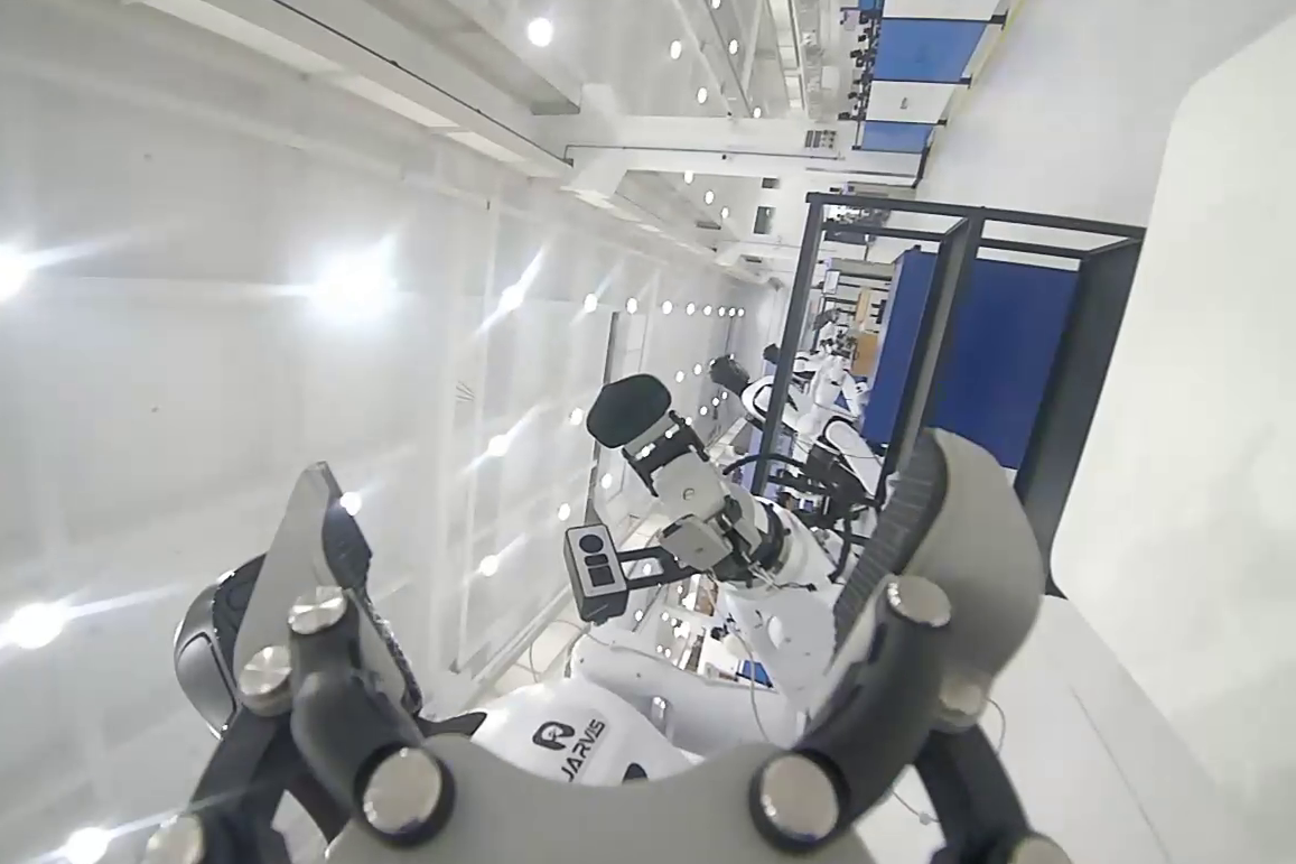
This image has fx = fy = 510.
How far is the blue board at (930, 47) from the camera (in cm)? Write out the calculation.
True span ≈ 46.9 cm
Endpoints: (929, 81), (931, 20)
Span in pixels = √((931 - 929)² + (81 - 20)²) = 61 px
Distance from the camera = focal length · true span / span in pixels = 510 · 46.9 / 61 = 392.1 cm
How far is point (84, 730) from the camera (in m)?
2.222
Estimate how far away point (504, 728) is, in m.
0.461
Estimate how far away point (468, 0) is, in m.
3.018
